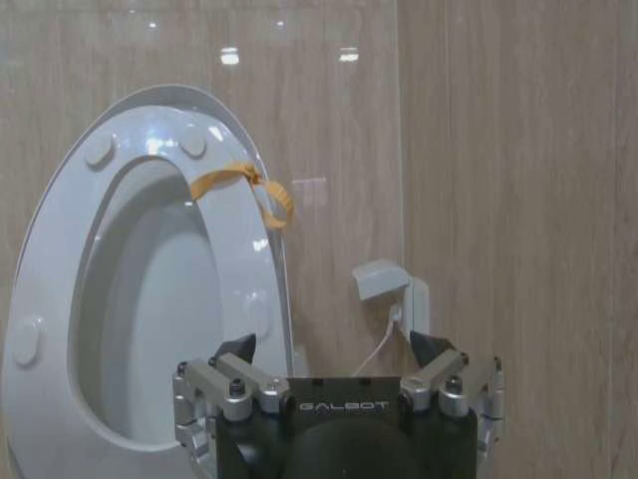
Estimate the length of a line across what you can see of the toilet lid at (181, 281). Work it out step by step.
Real size: about 35.8 cm
Endpoints: (14, 283), (285, 281)
Size in pixels = sqrt((285 - 14)^2 + (283 - 281)^2) = 271 px
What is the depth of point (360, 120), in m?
0.80
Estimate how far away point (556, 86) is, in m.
0.33
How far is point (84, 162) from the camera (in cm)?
44.6
